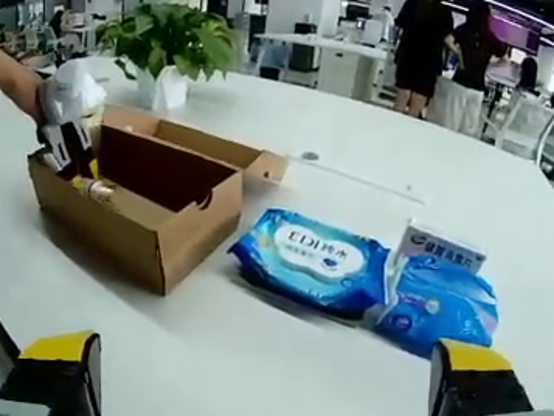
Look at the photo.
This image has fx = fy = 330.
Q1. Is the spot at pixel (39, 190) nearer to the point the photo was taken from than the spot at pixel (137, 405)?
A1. no

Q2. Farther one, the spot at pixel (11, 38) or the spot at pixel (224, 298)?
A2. spot at pixel (11, 38)

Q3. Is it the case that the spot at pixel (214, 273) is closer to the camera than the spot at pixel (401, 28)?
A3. yes

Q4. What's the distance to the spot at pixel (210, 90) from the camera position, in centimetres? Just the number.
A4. 104.4

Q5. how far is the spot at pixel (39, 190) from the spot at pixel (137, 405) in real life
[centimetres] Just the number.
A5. 34.0

